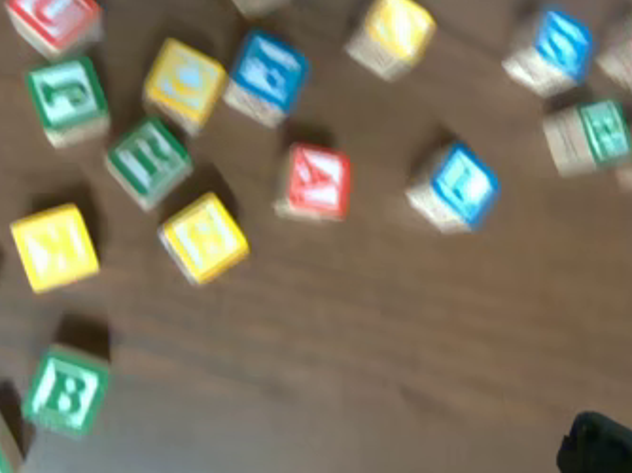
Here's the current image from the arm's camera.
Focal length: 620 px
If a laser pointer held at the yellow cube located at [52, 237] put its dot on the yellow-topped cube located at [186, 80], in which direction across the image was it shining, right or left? right
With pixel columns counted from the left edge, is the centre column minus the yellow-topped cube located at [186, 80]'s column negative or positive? positive
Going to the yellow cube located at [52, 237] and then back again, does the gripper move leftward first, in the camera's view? yes
